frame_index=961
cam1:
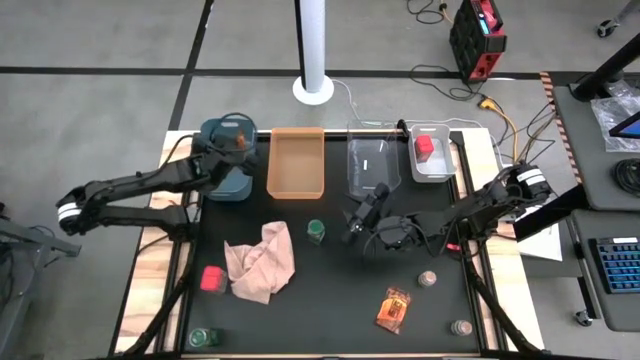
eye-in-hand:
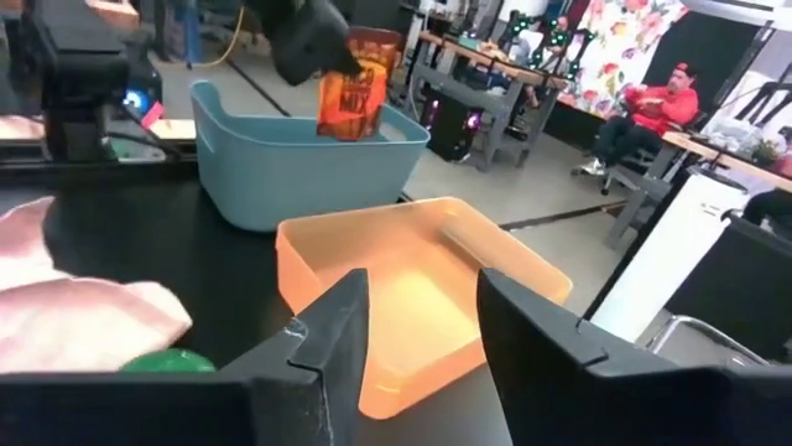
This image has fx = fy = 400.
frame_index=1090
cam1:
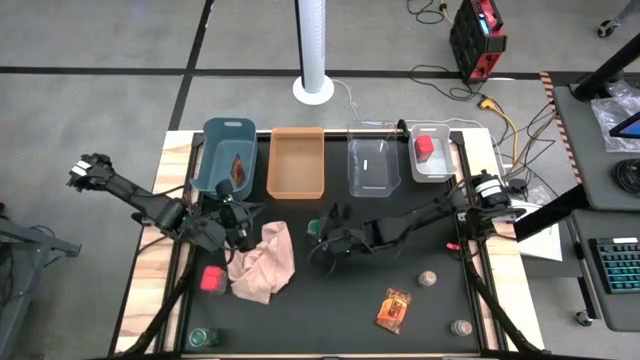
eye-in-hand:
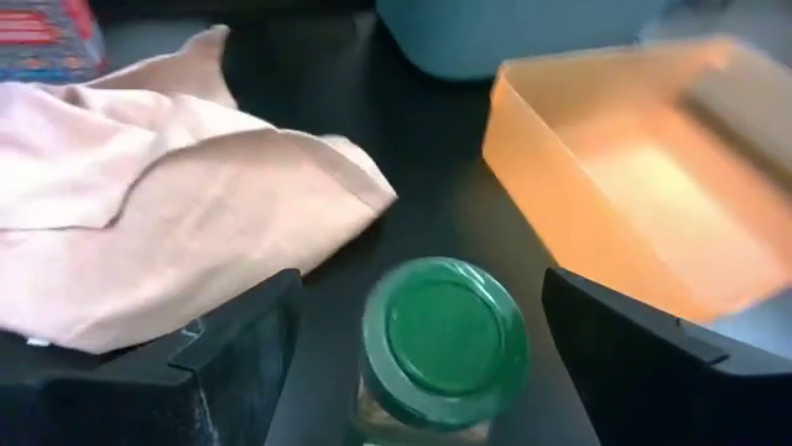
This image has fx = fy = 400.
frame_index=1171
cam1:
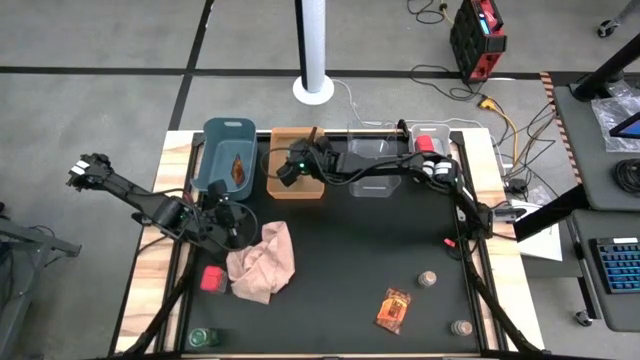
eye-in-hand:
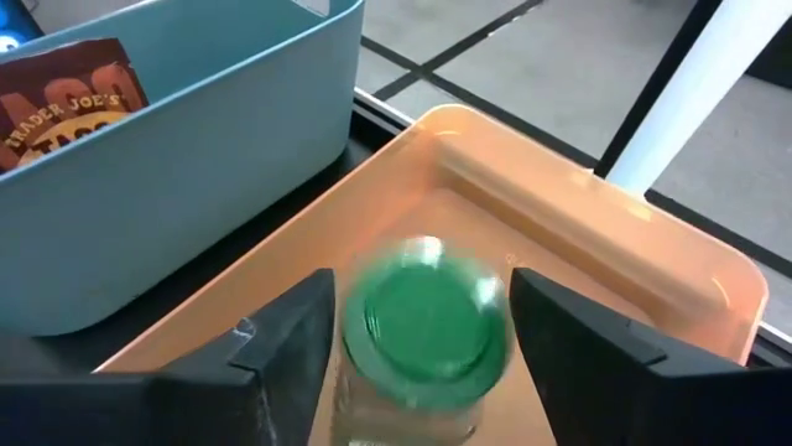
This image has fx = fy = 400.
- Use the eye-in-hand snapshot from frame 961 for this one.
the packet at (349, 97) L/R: left
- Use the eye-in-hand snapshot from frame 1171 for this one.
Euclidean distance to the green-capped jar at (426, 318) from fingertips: 1.2 cm
